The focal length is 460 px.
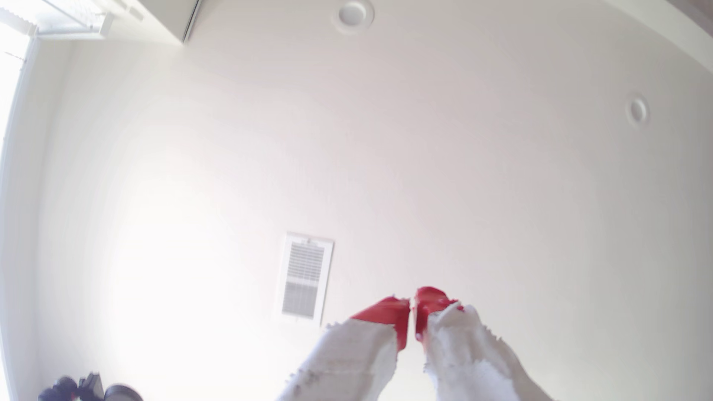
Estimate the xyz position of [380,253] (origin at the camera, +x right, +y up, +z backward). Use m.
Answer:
(0.009, -0.062, -0.651)

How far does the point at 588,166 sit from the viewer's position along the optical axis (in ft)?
2.155

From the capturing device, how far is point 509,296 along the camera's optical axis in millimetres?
659

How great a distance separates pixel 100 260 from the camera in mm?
643

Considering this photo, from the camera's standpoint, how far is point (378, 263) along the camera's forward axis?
0.651 meters

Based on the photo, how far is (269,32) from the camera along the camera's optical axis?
62.9 cm

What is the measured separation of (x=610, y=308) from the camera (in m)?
0.665

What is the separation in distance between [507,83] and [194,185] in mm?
495

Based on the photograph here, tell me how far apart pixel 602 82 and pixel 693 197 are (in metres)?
0.296

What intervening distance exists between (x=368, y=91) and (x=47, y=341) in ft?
2.608

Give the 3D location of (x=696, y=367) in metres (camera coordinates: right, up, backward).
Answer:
(0.707, -0.346, -0.684)

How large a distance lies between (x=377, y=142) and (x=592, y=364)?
52.6 centimetres

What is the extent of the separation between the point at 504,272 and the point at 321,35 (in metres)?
0.446

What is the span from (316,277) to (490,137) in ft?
1.064

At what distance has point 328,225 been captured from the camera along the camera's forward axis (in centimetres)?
64.7

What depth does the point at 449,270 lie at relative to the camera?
654 mm

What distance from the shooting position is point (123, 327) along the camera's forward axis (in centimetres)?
65.1

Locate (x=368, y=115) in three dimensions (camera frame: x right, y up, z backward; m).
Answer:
(-0.008, 0.134, -0.640)
